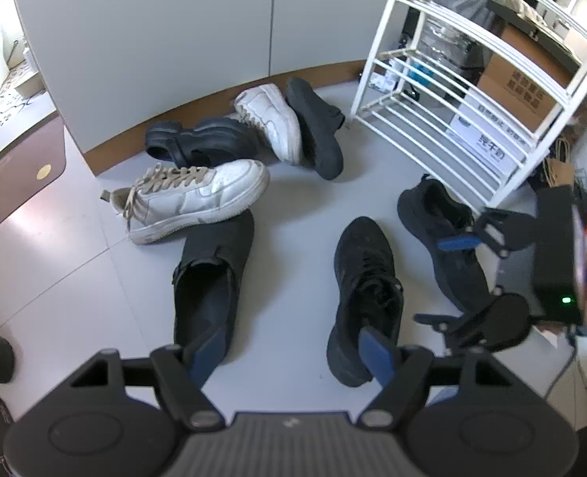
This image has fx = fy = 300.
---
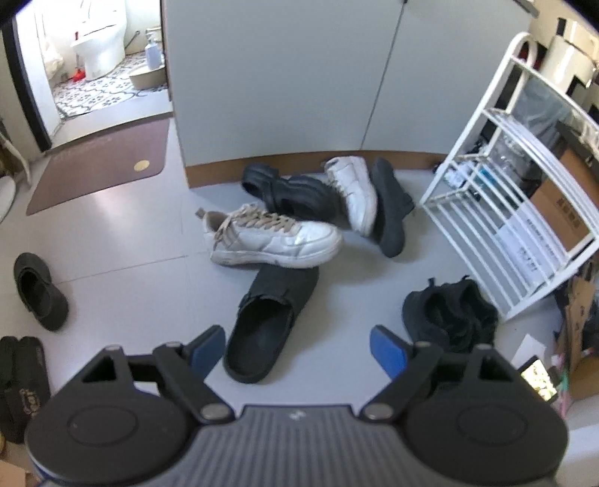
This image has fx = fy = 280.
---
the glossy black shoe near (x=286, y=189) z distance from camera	63.5 cm
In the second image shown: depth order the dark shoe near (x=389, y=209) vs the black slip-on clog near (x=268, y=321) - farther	the dark shoe
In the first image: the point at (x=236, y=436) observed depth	5.0 cm
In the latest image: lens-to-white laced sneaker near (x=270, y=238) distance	50.6 cm
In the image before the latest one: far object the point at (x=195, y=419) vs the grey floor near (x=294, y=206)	the grey floor near (x=294, y=206)
